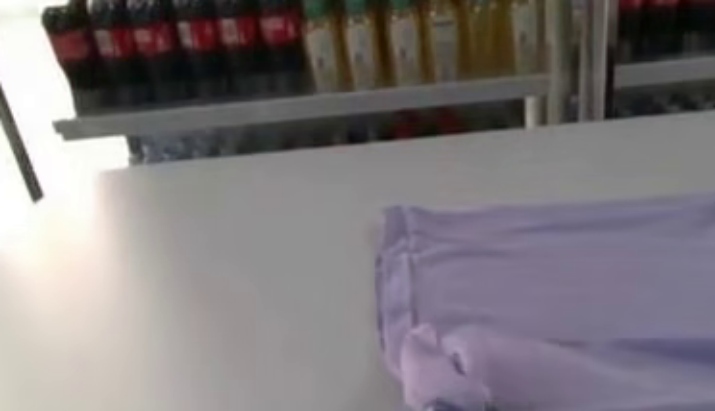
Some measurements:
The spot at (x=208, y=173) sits 64.7 centimeters from the camera.
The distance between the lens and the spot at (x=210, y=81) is 120.0 centimeters.
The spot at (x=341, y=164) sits 63.4 centimeters from the camera.
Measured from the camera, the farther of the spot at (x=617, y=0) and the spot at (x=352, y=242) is the spot at (x=617, y=0).
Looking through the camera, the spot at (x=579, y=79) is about 105.2 centimeters away.
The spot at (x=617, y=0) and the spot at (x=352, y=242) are 77.0 centimeters apart.
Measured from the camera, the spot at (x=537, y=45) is 113.5 centimeters away.
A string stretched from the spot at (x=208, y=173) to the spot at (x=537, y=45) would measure 72.4 centimeters.
